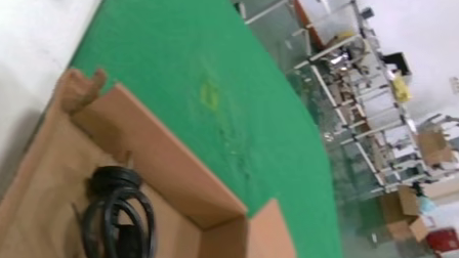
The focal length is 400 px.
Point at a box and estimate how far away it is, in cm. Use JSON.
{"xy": [404, 219], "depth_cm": 479.3}
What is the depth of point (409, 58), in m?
4.77
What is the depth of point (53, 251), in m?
0.26
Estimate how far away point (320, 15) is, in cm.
472.0
